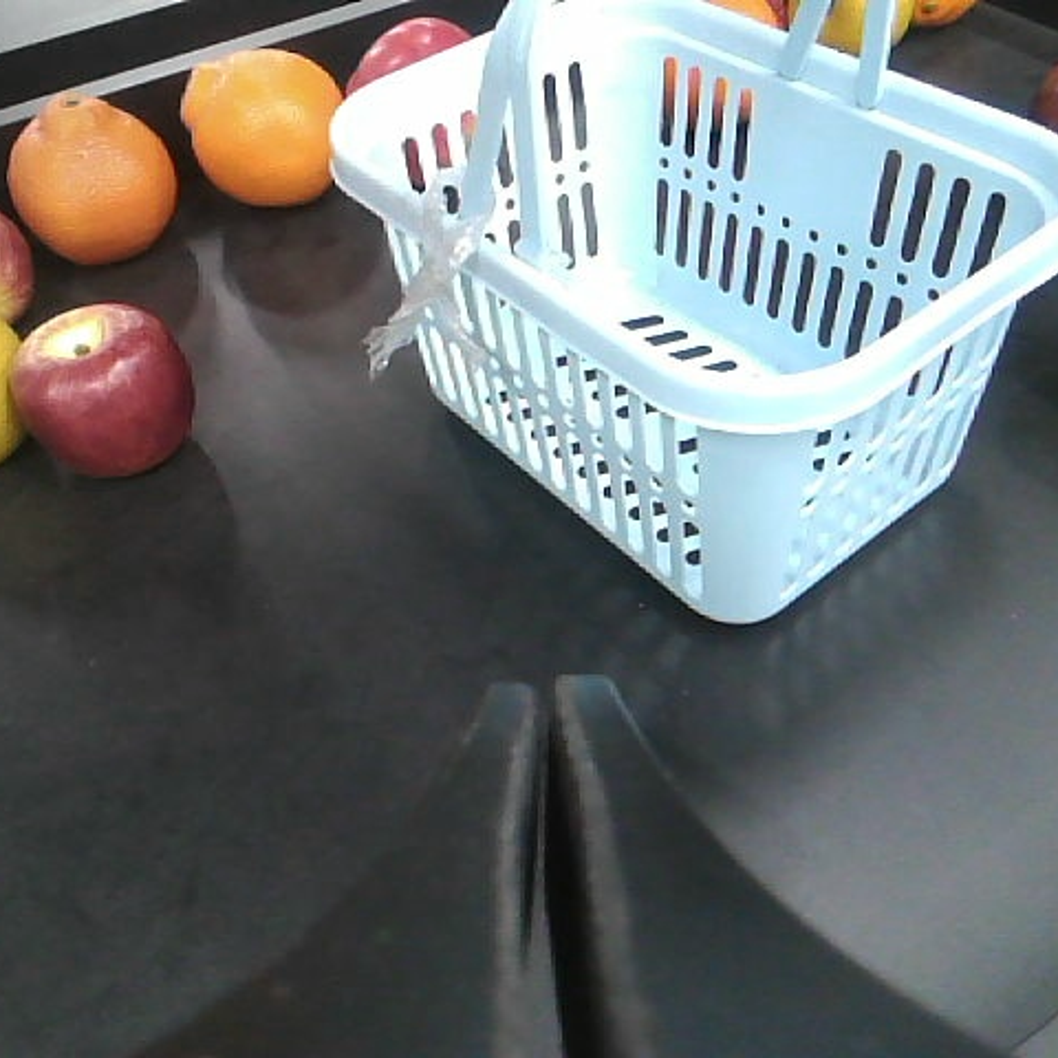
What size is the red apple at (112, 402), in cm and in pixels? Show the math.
True size ≈ 8.3 cm
Edge pixels: (59, 316), (151, 466)
Apparent size = √((151 − 59)² + (466 − 316)²) = 176 px
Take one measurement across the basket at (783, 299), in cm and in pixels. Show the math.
True size ≈ 27.8 cm
Edge pixels: (462, 46), (962, 440)
Apparent size = √((962 − 462)² + (440 − 46)²) = 637 px
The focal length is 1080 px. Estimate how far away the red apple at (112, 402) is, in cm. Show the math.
Depth = focal length × true size / apparent size = 1080 × 8.3 / 176 = 50.9 cm
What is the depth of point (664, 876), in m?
0.08
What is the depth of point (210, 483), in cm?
53.4
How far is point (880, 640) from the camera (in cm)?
43.7
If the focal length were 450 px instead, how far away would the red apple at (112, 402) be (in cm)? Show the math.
Depth = focal length × true size / apparent size = 450 × 8.3 / 176 = 21.2 cm
